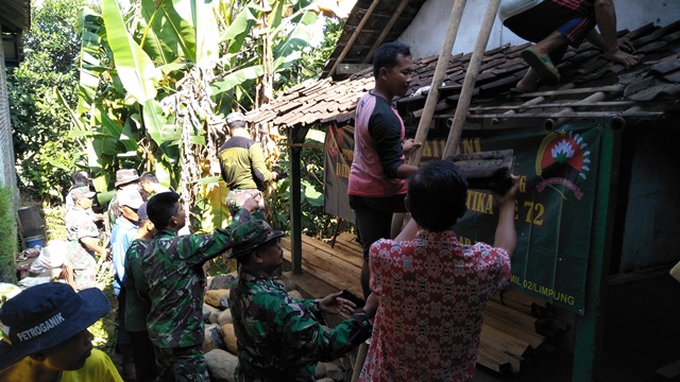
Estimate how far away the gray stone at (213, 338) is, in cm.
539.8
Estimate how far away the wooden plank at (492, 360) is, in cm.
433.2
